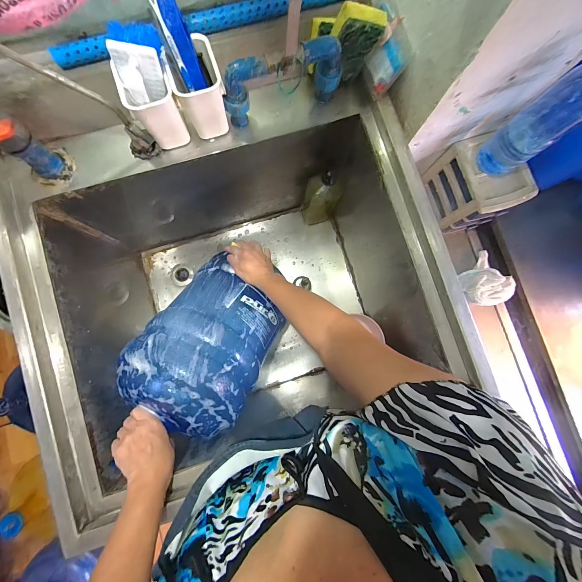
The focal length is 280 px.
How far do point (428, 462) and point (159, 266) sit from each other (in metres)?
0.873

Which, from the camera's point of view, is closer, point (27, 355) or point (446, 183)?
point (27, 355)

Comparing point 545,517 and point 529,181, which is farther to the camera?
point 529,181

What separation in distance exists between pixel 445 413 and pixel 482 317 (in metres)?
0.668

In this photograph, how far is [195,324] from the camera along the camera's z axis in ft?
1.701

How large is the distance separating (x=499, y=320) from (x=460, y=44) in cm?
63.7

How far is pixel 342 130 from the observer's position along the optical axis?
1.861 feet

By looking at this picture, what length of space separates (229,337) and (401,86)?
54.6cm

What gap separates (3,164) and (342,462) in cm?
69.7

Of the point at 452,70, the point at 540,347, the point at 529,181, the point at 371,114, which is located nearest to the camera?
the point at 452,70

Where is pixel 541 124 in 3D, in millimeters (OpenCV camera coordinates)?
(415, -276, 460)

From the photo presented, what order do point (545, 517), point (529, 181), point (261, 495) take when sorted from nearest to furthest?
point (545, 517) → point (261, 495) → point (529, 181)

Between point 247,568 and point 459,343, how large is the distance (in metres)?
0.442

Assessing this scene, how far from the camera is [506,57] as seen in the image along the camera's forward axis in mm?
369

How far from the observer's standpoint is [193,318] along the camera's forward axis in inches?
20.73

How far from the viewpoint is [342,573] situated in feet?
0.564

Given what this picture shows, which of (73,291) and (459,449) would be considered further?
(73,291)

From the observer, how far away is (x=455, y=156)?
23.69 inches

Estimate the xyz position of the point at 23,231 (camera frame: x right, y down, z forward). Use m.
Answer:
(-0.460, -0.103, 0.479)

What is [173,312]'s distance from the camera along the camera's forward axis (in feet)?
1.786

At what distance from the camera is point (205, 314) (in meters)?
0.534

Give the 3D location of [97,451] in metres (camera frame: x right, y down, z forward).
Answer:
(-0.321, 0.267, 0.462)

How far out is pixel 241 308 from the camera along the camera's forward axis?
57.8 cm
